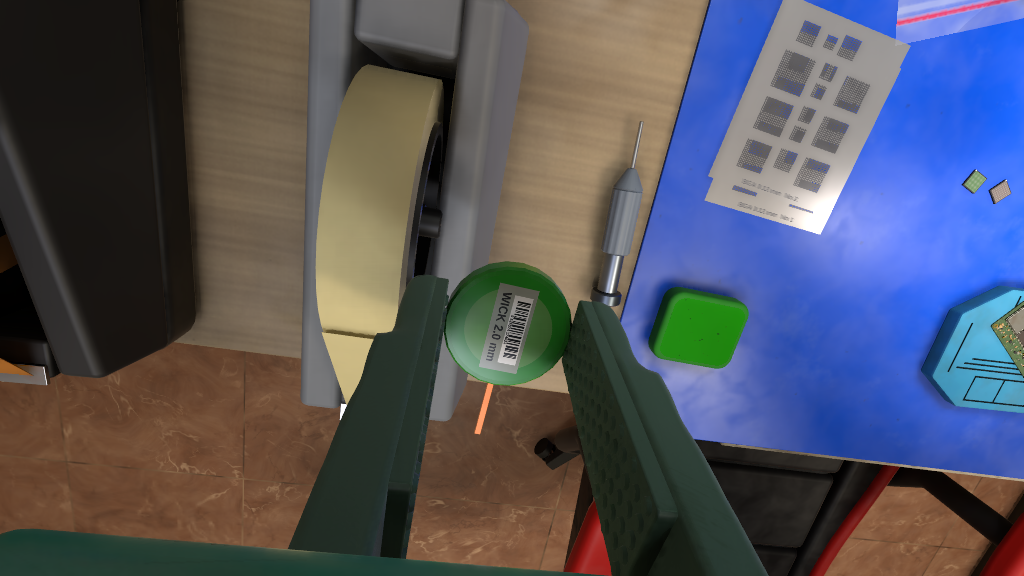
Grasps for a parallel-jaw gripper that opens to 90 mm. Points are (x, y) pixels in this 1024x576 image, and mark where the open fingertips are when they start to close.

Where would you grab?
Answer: [[638, 313], [745, 334]]

